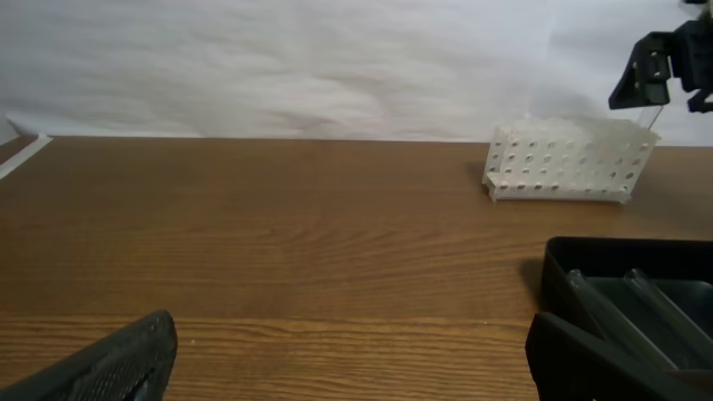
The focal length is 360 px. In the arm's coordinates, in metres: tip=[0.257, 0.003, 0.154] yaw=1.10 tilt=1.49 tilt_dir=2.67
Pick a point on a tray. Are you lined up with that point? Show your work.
Tray: at (668, 262)
Where the gripper would land, going straight down: below the picture
Offset right in the picture ≈ 0.287 m
Offset up in the picture ≈ 0.210 m
Picture right, in the arm's axes = (cos(yaw), sin(yaw)) = (cos(1.10), sin(1.10)) = (0.454, 0.891)
Picture up, in the arm's axes = (-sin(yaw), cos(yaw)) = (-0.891, 0.454)
Move = offset right × picture right + offset up × picture up = 0.287 × (0.454, 0.891) + 0.210 × (-0.891, 0.454) = (-0.057, 0.351) m
Goal = tip + move = (0.257, 0.003) + (-0.057, 0.351) = (0.200, 0.354) m
Length of the move = √((-0.057)² + 0.351²) = 0.356 m
Lined up (within 0.02 m)? 0.356 ≥ 0.02, so no
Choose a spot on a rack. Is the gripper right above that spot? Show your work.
Rack: at (568, 162)
Where the gripper would land, going straight down: below the picture
Offset right in the picture ≈ 0.250 m
Offset up in the picture ≈ 0.356 m
Picture right, in the arm's axes = (cos(yaw), sin(yaw)) = (cos(1.10), sin(1.10)) = (0.454, 0.891)
Picture up, in the arm's axes = (-sin(yaw), cos(yaw)) = (-0.891, 0.454)
Move = offset right × picture right + offset up × picture up = 0.250 × (0.454, 0.891) + 0.356 × (-0.891, 0.454) = (-0.204, 0.384) m
Goal = tip + move = (0.257, 0.003) + (-0.204, 0.384) = (0.053, 0.387) m
Length of the move = √((-0.204)² + 0.384²) = 0.435 m
Lined up (within 0.02 m)? 0.435 ≥ 0.02, so no
